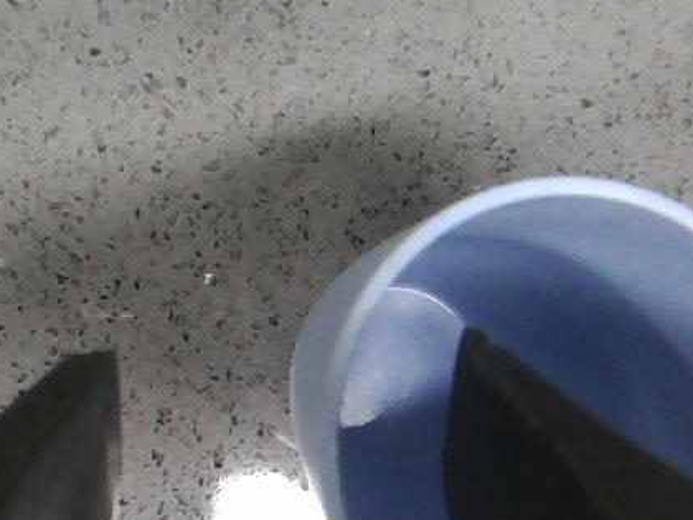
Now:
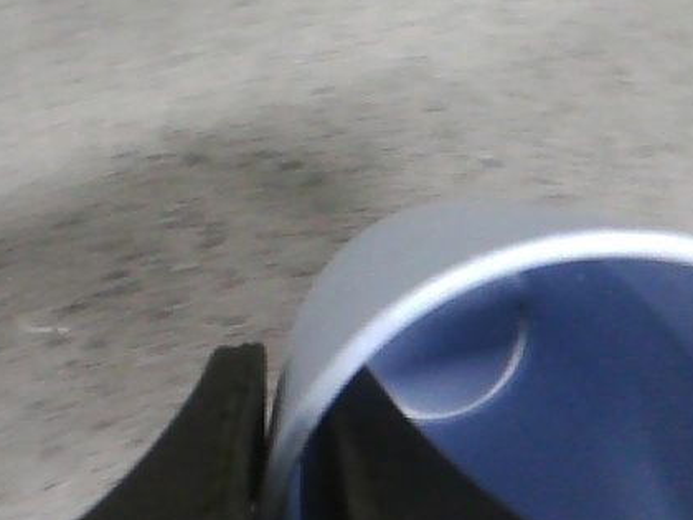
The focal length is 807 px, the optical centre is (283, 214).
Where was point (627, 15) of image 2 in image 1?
out of view
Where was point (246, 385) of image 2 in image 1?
on the gripper
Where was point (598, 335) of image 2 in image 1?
out of view
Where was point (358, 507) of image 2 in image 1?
on the gripper
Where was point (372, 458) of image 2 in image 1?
on the gripper
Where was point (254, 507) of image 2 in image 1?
on the gripper
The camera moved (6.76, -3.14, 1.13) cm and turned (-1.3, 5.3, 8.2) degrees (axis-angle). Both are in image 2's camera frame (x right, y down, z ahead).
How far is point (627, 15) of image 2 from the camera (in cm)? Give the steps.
Match in image 1: out of view, so can't triangulate
Depth by eye ≈ 26.6 cm
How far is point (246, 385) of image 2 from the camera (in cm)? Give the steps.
Match in image 1: it moves with the camera, so can't triangulate
Depth by eye ≈ 10.5 cm
